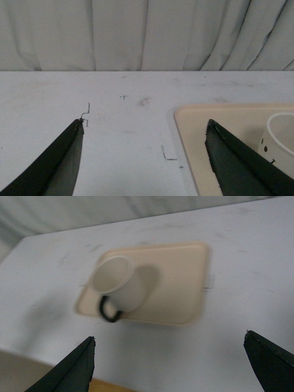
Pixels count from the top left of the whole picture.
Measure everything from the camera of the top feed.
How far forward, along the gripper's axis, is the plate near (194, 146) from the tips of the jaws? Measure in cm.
20.1 centimetres
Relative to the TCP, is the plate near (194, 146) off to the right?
yes
